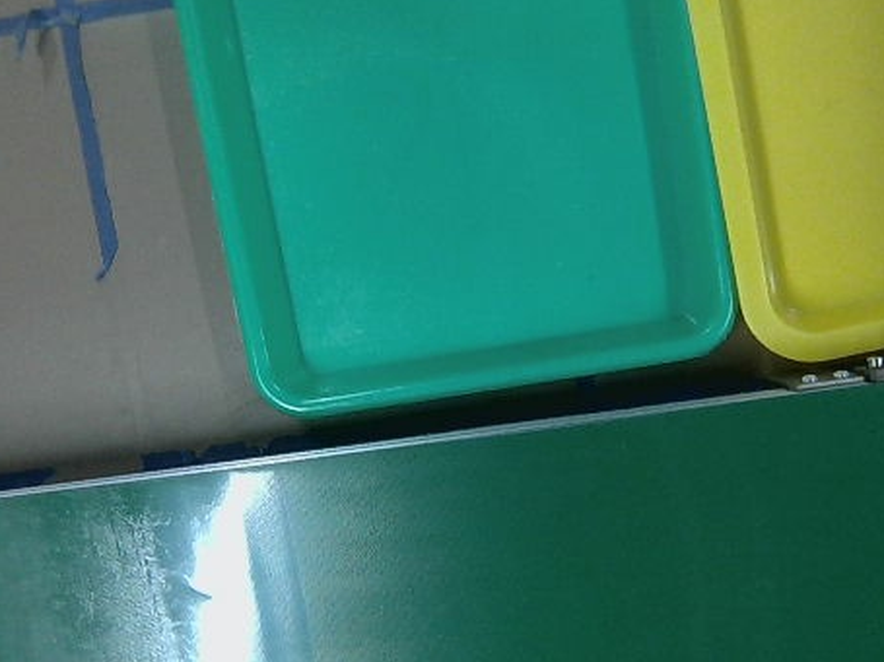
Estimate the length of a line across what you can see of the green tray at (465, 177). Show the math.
True size: about 24.6 cm
Edge pixels: (218, 204), (706, 128)
Size in the image = sqrt((706 - 218)^2 + (204 - 128)^2) = 494 px
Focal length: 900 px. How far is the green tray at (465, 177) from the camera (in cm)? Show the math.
Distance = focal length * true size / size in the image = 900 * 24.6 / 494 = 44.8 cm
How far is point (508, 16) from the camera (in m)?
0.45
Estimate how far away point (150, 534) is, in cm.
43.7
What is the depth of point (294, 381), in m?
0.47
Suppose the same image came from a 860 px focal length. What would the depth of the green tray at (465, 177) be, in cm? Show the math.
Distance = focal length * true size / size in the image = 860 * 24.6 / 494 = 42.8 cm
